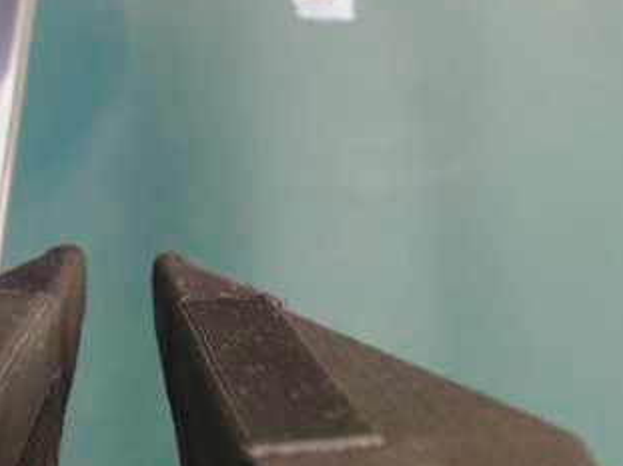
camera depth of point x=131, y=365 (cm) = 28.9
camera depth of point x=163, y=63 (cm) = 35.8
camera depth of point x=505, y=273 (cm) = 33.0
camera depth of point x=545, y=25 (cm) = 40.1
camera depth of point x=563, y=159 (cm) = 36.2
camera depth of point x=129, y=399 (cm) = 28.3
